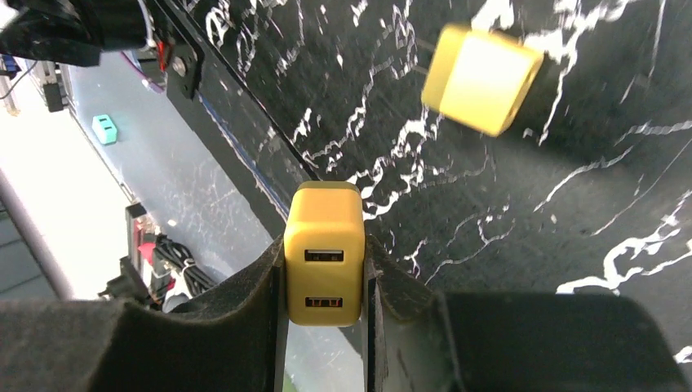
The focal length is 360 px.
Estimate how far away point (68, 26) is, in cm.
31.7
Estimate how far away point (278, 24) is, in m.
0.27
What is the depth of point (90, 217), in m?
1.69
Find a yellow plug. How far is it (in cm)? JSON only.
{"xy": [325, 228], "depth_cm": 11.1}
